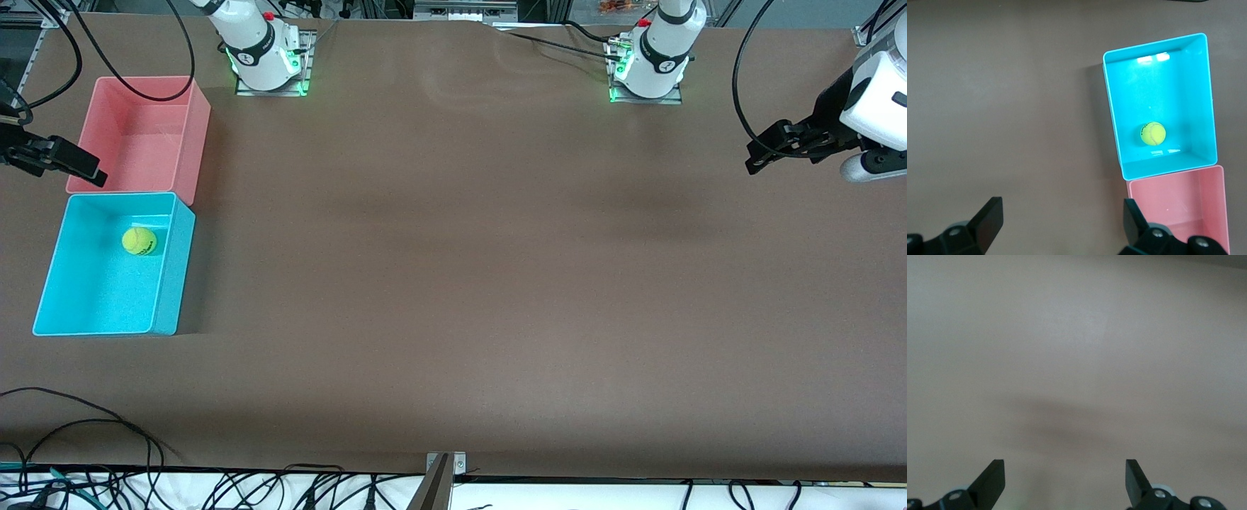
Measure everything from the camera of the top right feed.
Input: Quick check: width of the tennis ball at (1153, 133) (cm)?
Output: 6.3 centimeters
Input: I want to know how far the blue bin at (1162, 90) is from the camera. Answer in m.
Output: 0.584 meters
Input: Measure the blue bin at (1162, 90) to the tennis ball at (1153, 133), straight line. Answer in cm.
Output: 13.5 centimeters
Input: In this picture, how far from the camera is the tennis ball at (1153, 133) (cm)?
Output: 54.2 centimeters
